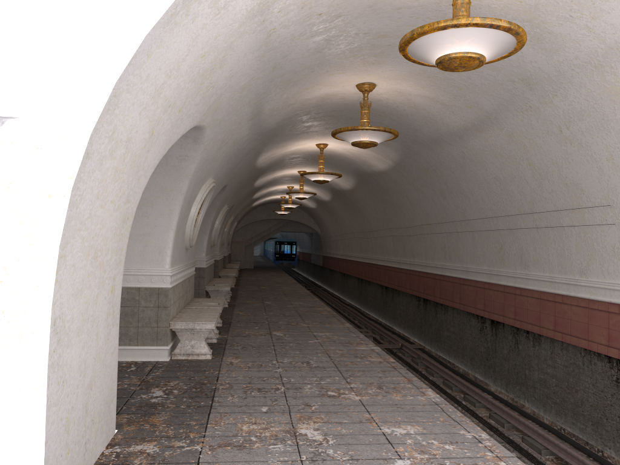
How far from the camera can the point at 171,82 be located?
3.86 meters

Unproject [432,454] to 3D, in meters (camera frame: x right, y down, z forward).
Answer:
(0.95, 1.72, 4.15)

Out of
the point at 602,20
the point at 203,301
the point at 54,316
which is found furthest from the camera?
the point at 203,301

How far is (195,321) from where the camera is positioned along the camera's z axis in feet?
24.0

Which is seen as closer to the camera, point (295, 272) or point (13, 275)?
point (13, 275)

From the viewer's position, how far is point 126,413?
495 cm

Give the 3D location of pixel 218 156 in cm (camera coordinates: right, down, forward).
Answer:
(-137, -113, 801)

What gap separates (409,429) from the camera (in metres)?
4.71

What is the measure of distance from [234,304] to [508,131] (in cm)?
859

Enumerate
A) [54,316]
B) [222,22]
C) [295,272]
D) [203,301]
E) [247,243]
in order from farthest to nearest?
[295,272] → [247,243] → [203,301] → [222,22] → [54,316]

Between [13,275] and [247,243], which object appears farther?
[247,243]

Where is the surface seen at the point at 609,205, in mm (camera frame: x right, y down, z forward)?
(3630, -327, 6510)

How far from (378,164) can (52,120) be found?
9.11m

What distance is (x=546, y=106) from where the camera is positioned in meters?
6.54

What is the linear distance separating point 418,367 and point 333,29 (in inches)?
325

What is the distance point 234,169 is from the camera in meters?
10.7

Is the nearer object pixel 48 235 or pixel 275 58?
pixel 48 235

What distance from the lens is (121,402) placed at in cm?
526

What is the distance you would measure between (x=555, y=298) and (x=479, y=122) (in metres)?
2.86

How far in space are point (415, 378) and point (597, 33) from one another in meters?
4.18

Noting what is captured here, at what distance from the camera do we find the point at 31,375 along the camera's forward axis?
4419 mm

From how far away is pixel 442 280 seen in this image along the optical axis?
1264 cm

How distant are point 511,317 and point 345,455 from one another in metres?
6.11
